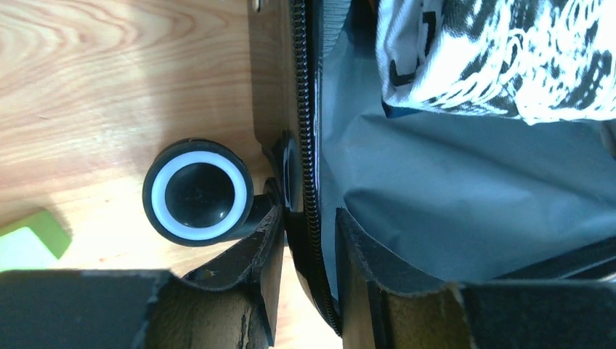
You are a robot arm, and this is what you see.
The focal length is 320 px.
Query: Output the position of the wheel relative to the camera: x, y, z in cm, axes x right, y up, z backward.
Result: [-5.8, -0.3, -15.7]
